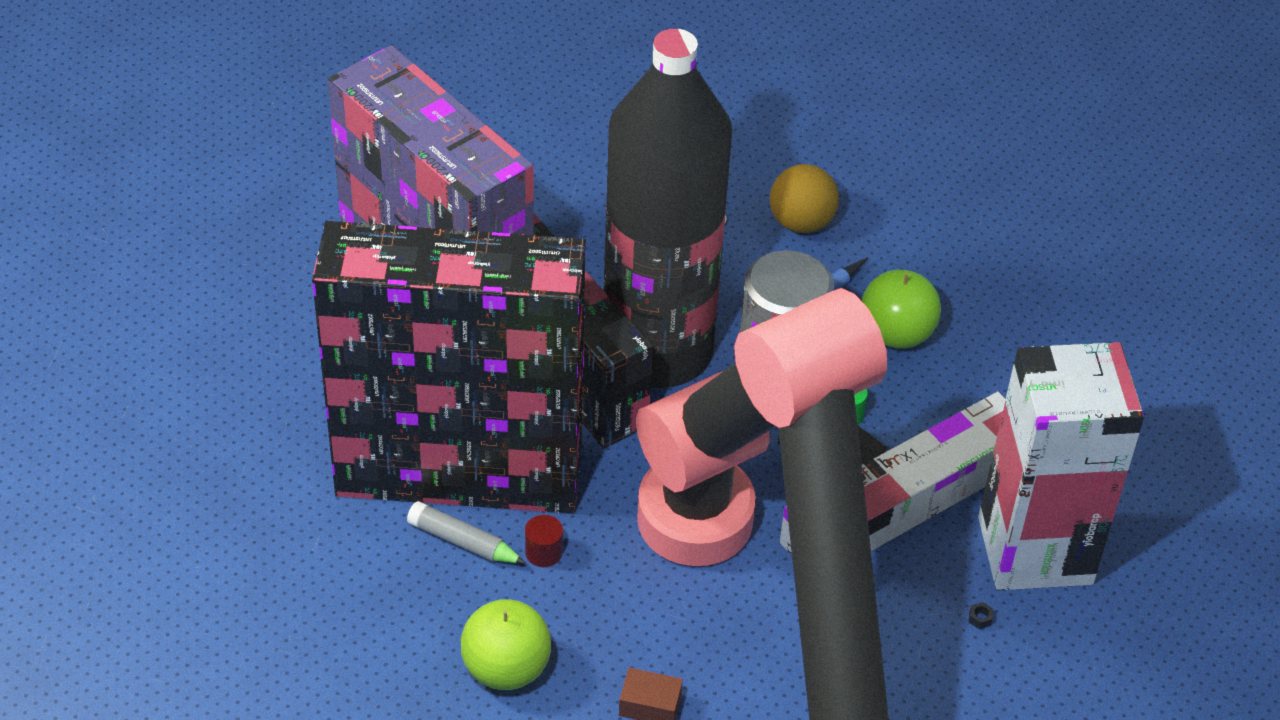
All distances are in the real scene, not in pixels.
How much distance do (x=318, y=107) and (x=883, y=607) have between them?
0.69 m

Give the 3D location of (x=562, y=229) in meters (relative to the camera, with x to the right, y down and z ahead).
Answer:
(-0.064, -0.107, 1.895)

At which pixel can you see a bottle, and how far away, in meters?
(668, 209), 1.639 meters

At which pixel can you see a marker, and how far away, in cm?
(461, 534), 166.4 cm

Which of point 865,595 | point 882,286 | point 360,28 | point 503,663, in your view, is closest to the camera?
point 865,595

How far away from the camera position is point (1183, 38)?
6.830 ft

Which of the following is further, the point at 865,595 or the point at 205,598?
the point at 205,598

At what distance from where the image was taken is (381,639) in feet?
5.32

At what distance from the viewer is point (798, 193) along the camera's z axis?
6.103 feet

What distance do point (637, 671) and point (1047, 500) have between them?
306 millimetres

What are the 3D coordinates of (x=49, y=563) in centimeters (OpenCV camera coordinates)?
(-42.4, 14.6, 165.5)

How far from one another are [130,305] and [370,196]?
0.784 feet

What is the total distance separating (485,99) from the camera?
1997 millimetres

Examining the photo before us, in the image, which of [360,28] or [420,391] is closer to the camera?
[420,391]

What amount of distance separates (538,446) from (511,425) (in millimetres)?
29

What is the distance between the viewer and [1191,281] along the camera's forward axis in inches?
73.99

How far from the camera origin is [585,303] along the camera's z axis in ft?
5.62

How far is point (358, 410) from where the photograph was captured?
5.337 ft

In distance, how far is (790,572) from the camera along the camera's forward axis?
1671 mm
